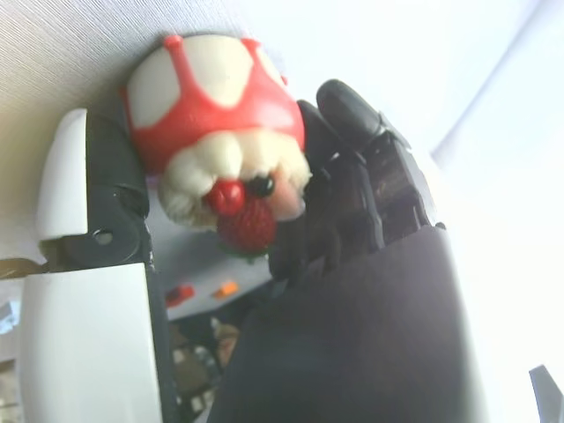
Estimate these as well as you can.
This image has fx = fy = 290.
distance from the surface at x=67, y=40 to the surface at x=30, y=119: 33 millimeters.
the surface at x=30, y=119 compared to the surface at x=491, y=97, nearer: The surface at x=30, y=119.
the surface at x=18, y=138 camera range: 96 millimeters.
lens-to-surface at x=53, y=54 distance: 79 millimeters.
